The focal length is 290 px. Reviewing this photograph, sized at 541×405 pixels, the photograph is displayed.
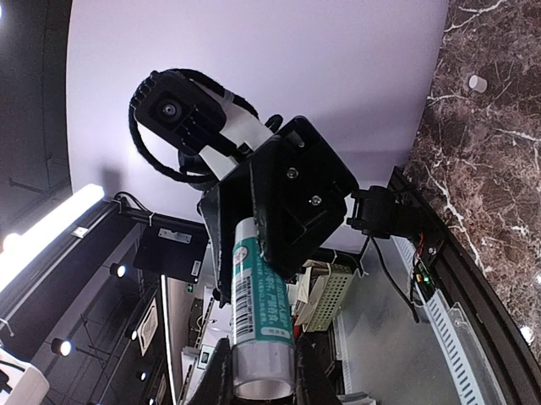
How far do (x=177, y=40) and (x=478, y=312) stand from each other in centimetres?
76.9

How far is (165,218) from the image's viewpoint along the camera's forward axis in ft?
2.619

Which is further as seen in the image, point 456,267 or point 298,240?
point 456,267

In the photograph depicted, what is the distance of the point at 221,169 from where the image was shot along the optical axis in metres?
0.203

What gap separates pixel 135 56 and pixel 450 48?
713 mm

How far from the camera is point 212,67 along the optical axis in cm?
60.6

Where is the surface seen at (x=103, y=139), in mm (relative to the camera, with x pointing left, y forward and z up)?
(443, 711, 177)

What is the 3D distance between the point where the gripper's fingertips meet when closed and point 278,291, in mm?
23

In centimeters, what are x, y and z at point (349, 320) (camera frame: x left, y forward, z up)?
(-24.5, 75.0, -33.2)

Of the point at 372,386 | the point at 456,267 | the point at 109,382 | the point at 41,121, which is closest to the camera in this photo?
the point at 456,267

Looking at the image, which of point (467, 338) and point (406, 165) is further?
point (406, 165)

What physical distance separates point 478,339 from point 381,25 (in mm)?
619

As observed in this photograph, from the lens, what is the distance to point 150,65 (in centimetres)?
61.1

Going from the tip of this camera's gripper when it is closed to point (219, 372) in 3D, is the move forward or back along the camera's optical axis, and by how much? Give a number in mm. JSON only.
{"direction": "back", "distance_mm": 23}

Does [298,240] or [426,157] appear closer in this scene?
[298,240]

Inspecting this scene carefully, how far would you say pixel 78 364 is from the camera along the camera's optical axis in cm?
304.3

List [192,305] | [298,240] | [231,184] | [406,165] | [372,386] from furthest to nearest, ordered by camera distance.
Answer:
[192,305] > [406,165] > [372,386] > [231,184] > [298,240]

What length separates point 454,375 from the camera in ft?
0.952

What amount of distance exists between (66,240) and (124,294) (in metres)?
4.579

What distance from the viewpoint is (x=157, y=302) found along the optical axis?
5.182 m

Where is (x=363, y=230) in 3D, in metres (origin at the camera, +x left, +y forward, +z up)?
(-0.175, 0.484, -0.048)

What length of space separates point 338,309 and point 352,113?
59.9cm

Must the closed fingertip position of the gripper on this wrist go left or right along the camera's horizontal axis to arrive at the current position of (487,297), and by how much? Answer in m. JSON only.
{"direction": "right", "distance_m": 0.292}

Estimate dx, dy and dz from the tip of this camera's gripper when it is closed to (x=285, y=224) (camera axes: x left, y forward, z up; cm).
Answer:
(-1.3, 7.4, 3.9)

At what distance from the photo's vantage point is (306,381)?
67 mm

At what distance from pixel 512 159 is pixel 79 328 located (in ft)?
14.681

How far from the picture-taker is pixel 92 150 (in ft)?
2.395
